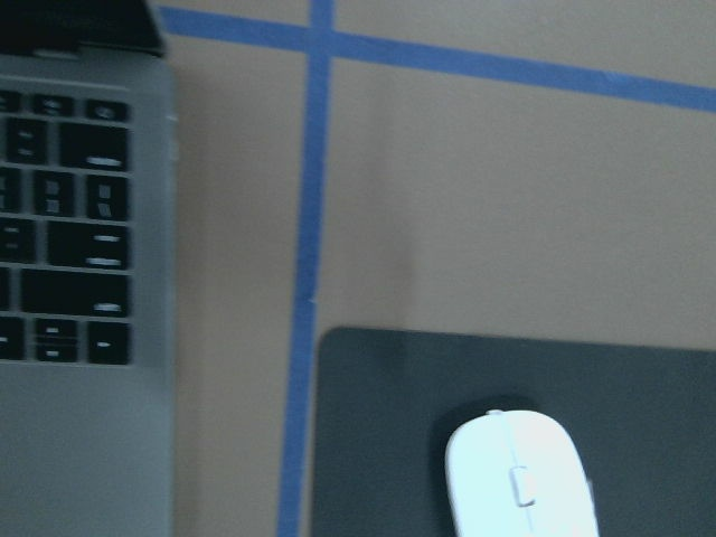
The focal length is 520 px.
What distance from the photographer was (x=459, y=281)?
0.225 metres

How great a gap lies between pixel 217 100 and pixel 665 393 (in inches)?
9.30

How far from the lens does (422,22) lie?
8.43 inches

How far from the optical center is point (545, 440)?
0.229 m

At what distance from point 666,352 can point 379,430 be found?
0.136 meters

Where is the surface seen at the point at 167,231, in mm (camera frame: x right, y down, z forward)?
(-75, -16, 204)

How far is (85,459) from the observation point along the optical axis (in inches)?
8.18

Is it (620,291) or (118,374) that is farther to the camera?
(620,291)

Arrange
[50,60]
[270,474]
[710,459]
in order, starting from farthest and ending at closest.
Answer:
[710,459]
[270,474]
[50,60]

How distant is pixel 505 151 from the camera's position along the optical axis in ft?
0.730

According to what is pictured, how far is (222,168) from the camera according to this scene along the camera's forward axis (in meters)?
0.211

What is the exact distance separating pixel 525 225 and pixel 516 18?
0.286 feet

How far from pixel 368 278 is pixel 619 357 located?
0.395 ft

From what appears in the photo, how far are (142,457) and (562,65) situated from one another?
0.240m

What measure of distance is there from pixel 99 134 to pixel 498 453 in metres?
0.209

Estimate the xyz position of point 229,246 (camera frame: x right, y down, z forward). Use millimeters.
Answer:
(-53, -10, 213)

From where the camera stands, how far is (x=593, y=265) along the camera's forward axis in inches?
9.09

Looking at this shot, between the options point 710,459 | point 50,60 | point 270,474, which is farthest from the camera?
point 710,459

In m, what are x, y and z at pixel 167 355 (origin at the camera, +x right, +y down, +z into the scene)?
(-0.077, 0.034, 0.208)

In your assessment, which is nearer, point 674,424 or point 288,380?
point 288,380

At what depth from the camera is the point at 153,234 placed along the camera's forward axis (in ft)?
0.662

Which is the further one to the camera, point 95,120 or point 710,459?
point 710,459

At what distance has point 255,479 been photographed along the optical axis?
22.2cm
